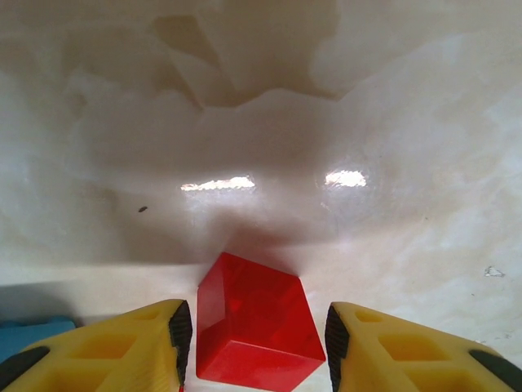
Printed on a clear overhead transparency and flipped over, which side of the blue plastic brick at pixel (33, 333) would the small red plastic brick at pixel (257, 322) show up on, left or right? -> left
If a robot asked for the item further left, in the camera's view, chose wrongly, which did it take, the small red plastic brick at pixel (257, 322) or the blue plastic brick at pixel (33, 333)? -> the small red plastic brick
